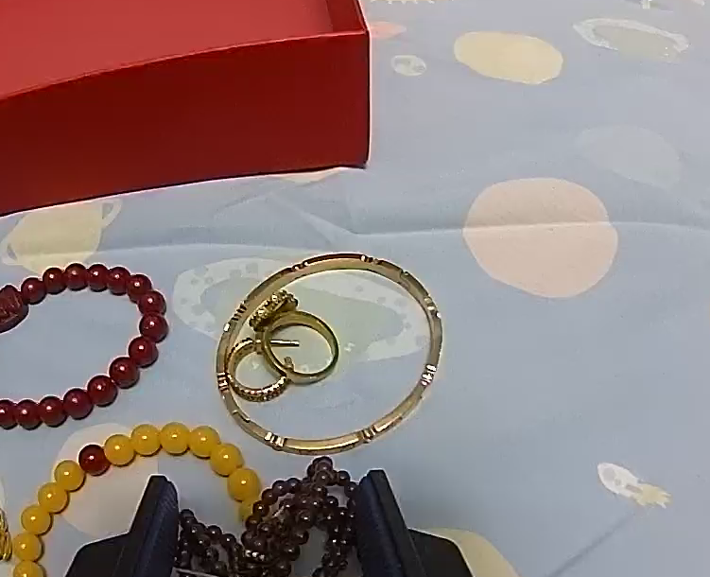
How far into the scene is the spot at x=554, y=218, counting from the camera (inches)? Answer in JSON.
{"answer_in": 7.1}
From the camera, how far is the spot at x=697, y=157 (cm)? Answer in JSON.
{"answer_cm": 20.3}
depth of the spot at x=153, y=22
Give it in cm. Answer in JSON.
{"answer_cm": 26.5}
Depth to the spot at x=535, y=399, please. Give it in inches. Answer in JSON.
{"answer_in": 5.7}
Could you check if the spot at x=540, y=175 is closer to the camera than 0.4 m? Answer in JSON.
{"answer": true}
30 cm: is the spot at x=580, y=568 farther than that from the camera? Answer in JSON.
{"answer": false}
